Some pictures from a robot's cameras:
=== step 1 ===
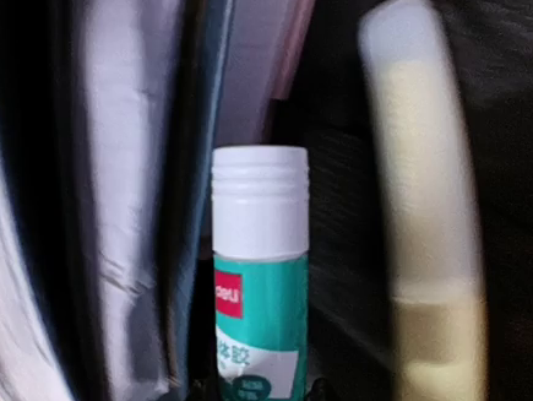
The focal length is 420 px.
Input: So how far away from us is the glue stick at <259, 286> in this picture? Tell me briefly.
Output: Depth: 7.6 centimeters.
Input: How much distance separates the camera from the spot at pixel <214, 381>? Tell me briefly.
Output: Around 8.9 centimeters.
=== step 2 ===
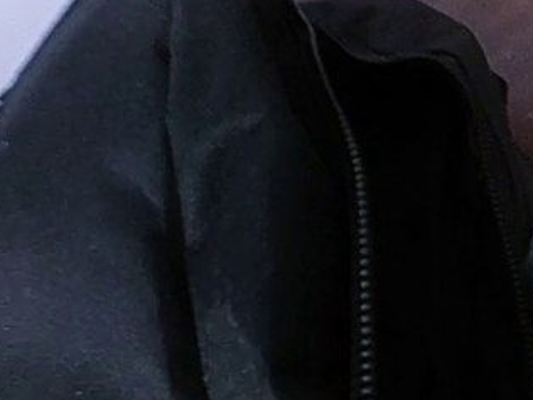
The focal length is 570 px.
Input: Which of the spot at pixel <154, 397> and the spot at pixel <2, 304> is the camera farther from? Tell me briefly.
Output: The spot at pixel <2, 304>, it's more distant.
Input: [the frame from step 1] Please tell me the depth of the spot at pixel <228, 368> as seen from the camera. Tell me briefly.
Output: 8.1 centimeters.
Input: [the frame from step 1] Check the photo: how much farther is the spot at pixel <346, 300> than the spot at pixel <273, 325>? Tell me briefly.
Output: It's 5.9 centimeters farther away.
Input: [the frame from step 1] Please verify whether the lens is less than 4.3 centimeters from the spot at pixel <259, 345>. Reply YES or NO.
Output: NO
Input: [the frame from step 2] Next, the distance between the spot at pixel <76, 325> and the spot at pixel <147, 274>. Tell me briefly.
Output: Roughly 2.2 centimeters.
